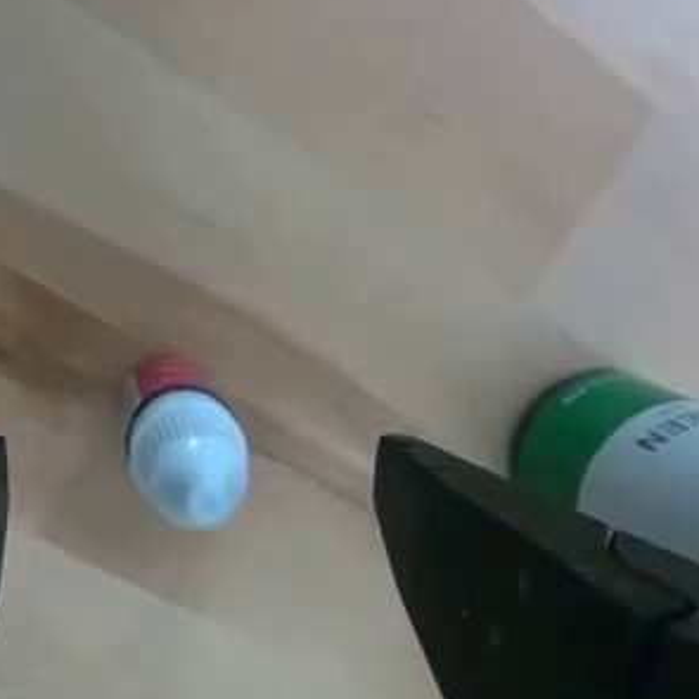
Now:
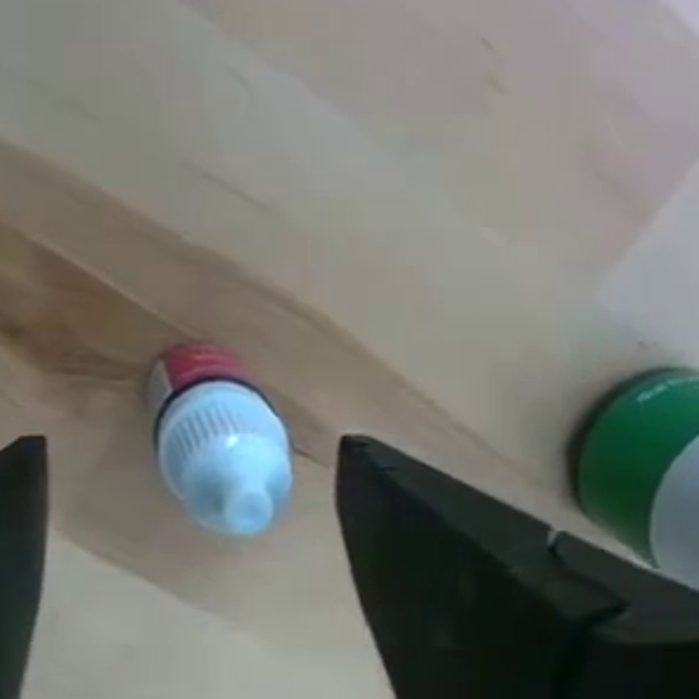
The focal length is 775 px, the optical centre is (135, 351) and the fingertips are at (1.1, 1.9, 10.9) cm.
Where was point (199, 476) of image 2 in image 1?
[165, 477]
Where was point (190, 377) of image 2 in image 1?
[158, 388]
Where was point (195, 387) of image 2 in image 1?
[161, 396]
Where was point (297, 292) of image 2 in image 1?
[255, 307]
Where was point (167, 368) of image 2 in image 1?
[136, 380]
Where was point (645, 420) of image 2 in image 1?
[571, 419]
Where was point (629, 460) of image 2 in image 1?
[558, 456]
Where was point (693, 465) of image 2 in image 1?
[608, 460]
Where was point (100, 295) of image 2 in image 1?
[74, 315]
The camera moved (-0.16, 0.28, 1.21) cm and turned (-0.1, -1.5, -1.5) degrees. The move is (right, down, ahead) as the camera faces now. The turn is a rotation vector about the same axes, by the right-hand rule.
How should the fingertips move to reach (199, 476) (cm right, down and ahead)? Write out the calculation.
Match in image 1: (165, 477)
Lens distortion: small
Without the rotation = (165, 477) rotated by (0.1, 1.5, 1.5) degrees = (182, 477)
Shift in x = 182 - 199 = -17 px
Pixels from centre = 182 - 135 = 47 px
Depth = (focal length * move right - pixels from centre * move ahead) / shift = (775 * (-0.16) - 47 * 1.21) / (-17) = (-124 - 56.87) / (-17) = -180.87 / (-17) = 10.6 cm
Right of the camera = (x - centre x) * depth / focal length = (199 - 135) * 10.6 / 775 = 0.9 cm
Down from the camera = (y - centre y) * depth / focal length = (476 - 351) * 10.6 / 775 = 1.7 cm
From the fingertips = (right, down, depth) - fingertips = (0.9, 1.7, 10.6) - (1.1, 1.9, 10.9) = (-0.2, -0.2, -0.3) cm
Between the fingers? yes
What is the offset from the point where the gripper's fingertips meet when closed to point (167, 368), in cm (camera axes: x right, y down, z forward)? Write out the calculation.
Match in image 1: (136, 380)
Lens distortion: small
Without the rotation = (136, 380) rotated by (0.1, 1.5, 1.5) degrees = (156, 379)
Shift in x = 156 - 167 = -11 px
Pixels from centre = 156 - 135 = 21 px
Depth = (focal length * move right - pixels from centre * move ahead) / shift = (775 * (-0.16) - 21 * 1.21) / (-11) = (-124 - 25.41) / (-11) = -149.41 / (-11) = 13.6 cm
Right of the camera = (x - centre x) * depth / focal length = (167 - 135) * 13.6 / 775 = 0.6 cm
Down from the camera = (y - centre y) * depth / focal length = (368 - 351) * 13.6 / 775 = 0.3 cm
From the fingertips = (right, down, depth) - fingertips = (0.6, 0.3, 13.6) - (1.1, 1.9, 10.9) = (-0.5, -1.6, 2.7) cm
Between the fingers? no
